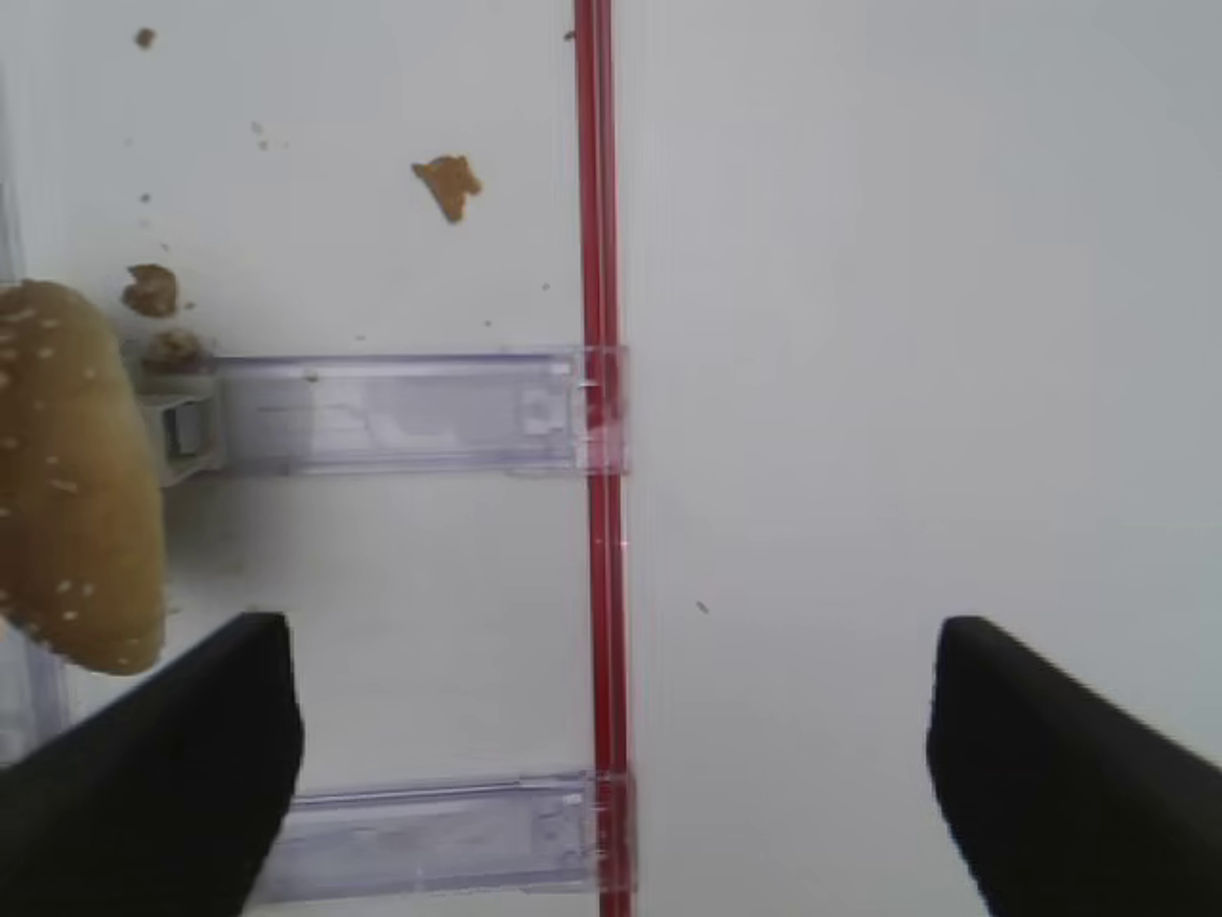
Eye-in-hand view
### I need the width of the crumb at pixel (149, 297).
13 mm

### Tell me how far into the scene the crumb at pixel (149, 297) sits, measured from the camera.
257 mm

